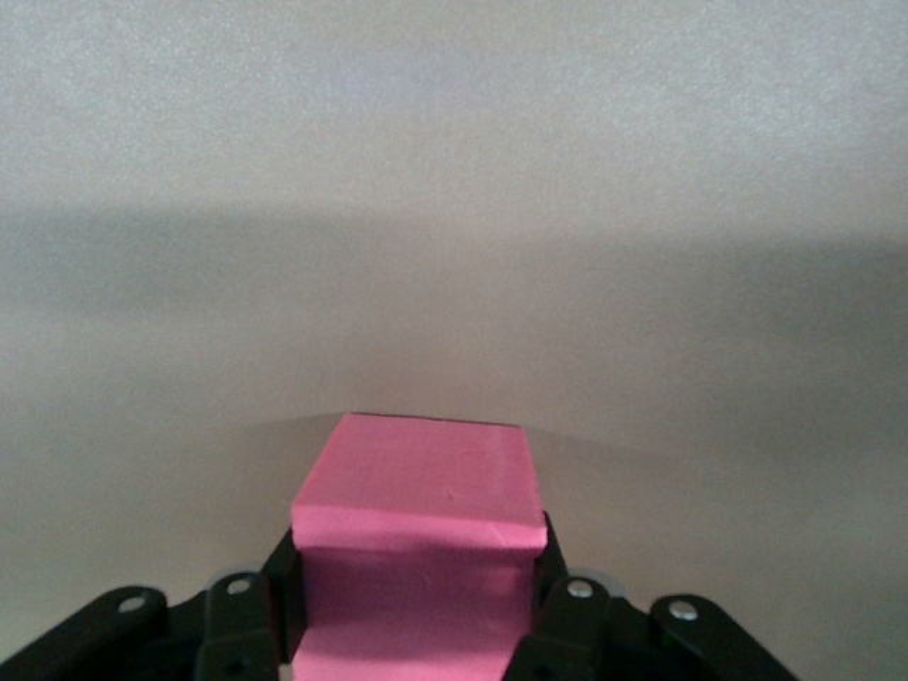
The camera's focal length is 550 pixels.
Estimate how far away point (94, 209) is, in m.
0.16
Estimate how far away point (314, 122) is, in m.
0.15
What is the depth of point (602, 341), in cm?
17.2
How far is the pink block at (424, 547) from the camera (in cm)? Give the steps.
Actual size ≈ 5.9 cm
Edges: (298, 547), (542, 547)
Size in the image = 542 - 298 = 244 px
Distance from the camera = focal length × actual size / size in the image = 550 × 5.9 / 244 = 13.3 cm
